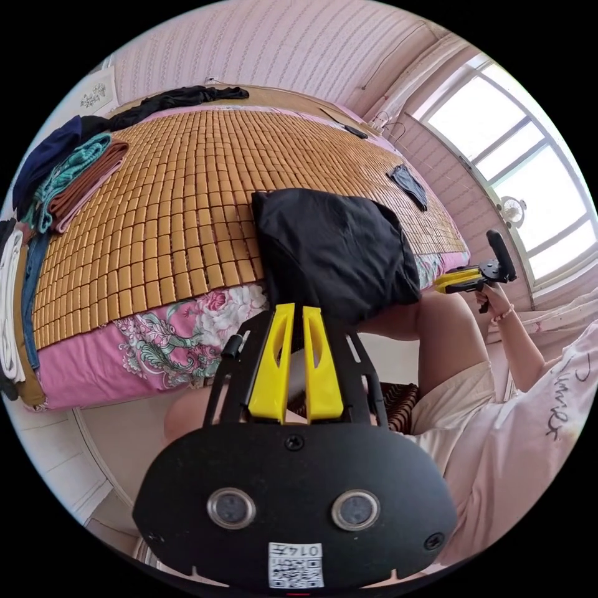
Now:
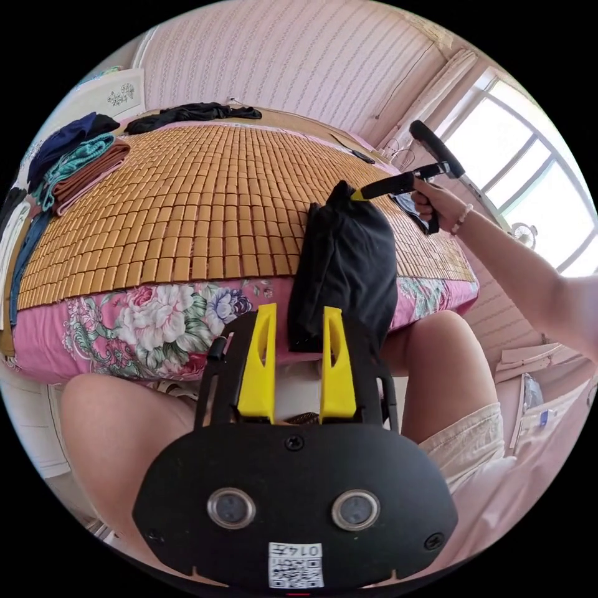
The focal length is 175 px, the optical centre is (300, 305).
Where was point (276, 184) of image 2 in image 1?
[294, 175]
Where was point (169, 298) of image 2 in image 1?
[241, 300]
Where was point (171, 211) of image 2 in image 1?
[208, 213]
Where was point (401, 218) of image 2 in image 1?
[400, 198]
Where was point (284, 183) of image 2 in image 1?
[300, 173]
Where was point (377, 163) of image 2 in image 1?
[370, 137]
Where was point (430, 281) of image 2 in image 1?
[429, 256]
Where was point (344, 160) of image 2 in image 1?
[341, 139]
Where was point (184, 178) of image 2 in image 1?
[205, 175]
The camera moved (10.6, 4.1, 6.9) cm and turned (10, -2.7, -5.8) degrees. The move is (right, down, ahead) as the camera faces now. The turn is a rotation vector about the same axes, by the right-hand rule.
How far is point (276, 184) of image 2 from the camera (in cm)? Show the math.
Same point in image 1: (294, 175)
Lens distortion: too large to triangulate
Estimated depth: about 41.7 cm
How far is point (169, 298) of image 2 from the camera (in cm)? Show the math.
Same point in image 1: (241, 300)
Lens distortion: too large to triangulate
Estimated depth: about 21.3 cm
